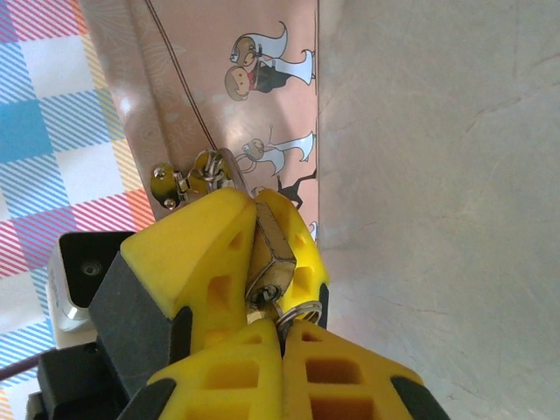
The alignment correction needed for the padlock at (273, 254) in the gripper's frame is 2 mm left and 20 mm up.
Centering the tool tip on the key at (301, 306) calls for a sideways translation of 6 mm right.
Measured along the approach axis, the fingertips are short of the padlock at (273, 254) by 12 mm.
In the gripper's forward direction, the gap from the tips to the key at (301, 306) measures 15 mm.
